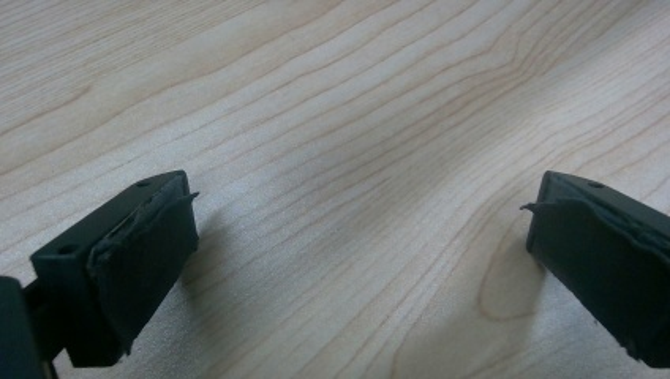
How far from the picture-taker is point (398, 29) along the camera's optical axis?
0.128m

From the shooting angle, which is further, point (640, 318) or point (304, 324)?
point (304, 324)

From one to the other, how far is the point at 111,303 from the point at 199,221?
0.045 metres

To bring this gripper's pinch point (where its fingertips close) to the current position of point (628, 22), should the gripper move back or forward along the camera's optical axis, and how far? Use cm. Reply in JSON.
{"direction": "forward", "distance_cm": 1.9}

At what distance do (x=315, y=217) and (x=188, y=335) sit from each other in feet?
0.150

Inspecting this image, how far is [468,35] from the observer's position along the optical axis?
0.419ft

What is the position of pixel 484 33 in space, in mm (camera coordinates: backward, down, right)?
(-128, -59, 56)

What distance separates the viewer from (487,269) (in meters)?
0.096

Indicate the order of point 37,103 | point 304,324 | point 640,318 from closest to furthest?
point 640,318
point 304,324
point 37,103

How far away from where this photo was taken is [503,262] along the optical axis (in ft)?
0.318

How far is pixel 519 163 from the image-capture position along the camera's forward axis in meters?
0.108

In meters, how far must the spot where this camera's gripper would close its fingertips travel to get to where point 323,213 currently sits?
0.018

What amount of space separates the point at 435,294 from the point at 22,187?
126 millimetres

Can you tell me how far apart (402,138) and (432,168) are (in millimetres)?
14

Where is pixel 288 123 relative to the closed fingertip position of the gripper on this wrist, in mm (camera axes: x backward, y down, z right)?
(-1, -24, -25)

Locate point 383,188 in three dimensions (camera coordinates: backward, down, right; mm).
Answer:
(-105, 0, 15)

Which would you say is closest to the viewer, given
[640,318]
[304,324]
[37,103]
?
[640,318]

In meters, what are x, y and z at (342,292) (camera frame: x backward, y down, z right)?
(-0.094, 0.028, 0.002)

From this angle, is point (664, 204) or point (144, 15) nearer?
point (664, 204)

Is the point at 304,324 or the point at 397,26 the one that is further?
the point at 397,26

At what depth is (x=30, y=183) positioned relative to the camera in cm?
10.4

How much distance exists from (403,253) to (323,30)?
0.086 metres

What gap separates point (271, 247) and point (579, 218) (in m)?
0.075

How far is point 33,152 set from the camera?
0.353ft

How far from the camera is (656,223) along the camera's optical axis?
60mm

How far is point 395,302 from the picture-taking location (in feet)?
0.305

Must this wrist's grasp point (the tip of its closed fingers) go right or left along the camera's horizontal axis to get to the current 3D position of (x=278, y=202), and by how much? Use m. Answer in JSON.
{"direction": "left", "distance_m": 0.027}
